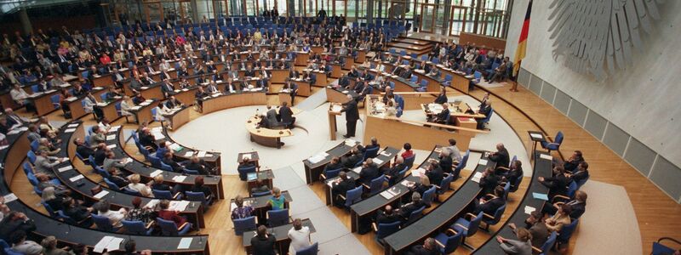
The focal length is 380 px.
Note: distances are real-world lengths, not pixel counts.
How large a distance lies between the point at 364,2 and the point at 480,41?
449 inches

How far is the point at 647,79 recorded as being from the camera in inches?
381

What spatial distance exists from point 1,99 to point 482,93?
19343 millimetres

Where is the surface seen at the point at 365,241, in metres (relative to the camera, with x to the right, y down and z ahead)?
(0.51, 2.34, 7.71)

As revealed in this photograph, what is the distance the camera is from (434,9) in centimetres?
2572

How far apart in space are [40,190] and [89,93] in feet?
23.9

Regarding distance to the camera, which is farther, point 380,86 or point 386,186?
point 380,86

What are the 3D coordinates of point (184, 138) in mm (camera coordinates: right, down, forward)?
(-5625, 414, 13609)

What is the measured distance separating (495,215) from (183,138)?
1077 centimetres

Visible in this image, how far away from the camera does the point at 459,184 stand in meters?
9.95

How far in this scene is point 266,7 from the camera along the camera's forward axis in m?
30.9

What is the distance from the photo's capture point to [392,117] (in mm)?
11891

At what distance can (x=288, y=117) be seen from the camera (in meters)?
14.1

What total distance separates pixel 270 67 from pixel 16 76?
35.7ft

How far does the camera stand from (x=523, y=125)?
43.5 feet

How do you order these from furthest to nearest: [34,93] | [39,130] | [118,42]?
[118,42], [34,93], [39,130]

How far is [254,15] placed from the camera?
3025cm

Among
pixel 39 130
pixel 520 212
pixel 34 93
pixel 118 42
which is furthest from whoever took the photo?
pixel 118 42

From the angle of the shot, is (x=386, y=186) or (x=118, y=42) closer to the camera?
(x=386, y=186)

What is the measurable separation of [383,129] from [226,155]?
5181 mm

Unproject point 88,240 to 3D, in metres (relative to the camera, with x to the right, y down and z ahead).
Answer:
(-4.36, 1.95, 6.54)

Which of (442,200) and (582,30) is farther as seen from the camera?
(582,30)

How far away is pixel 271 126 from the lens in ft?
45.6
